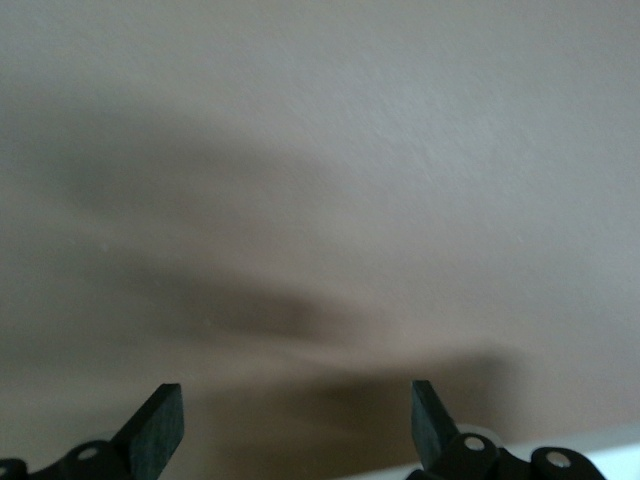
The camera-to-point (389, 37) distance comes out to eighteen centimetres.
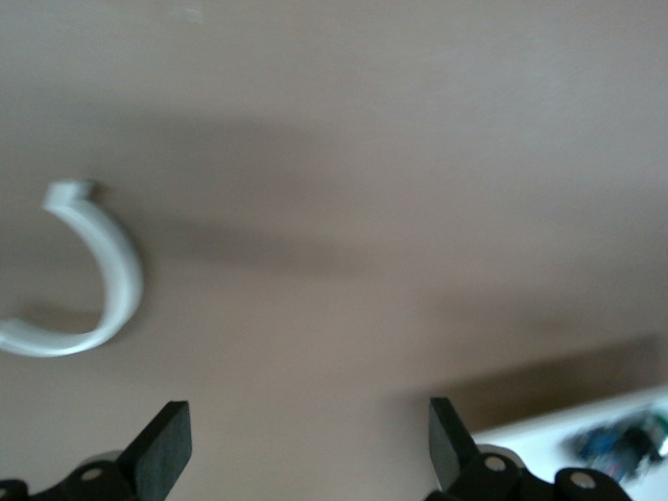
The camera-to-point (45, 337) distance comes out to thirty-nine centimetres.
